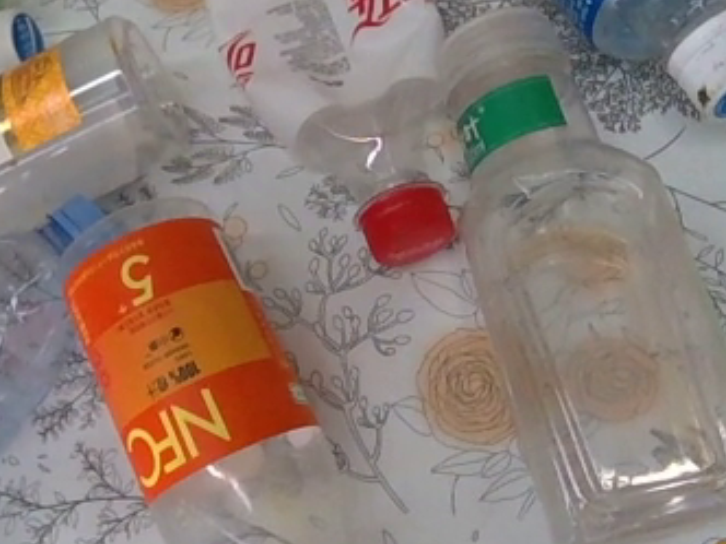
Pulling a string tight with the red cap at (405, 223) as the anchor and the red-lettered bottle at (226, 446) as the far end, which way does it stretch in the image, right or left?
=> left
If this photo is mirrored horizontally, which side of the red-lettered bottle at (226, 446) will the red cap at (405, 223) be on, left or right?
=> left
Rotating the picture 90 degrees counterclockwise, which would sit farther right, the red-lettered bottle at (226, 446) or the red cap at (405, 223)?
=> the red-lettered bottle
